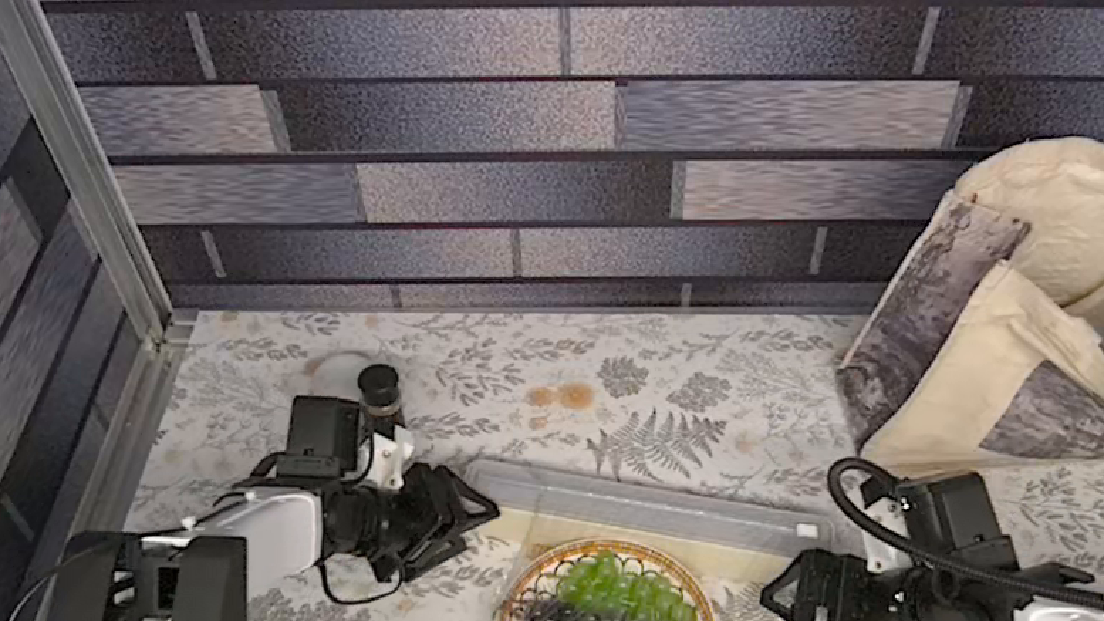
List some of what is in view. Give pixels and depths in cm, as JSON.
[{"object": "beige canvas tote bag", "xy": [1067, 301], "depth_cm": 109.1}]
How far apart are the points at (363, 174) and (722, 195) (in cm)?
39.7
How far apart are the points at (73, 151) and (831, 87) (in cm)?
78.0
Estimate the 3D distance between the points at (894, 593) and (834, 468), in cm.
10.9
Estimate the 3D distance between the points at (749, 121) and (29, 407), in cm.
78.5
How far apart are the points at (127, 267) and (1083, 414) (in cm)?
103.8
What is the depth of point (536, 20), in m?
1.00
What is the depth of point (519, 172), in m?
1.13
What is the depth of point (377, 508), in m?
0.87
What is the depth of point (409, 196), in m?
1.15
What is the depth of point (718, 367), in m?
1.19
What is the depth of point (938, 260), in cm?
96.8
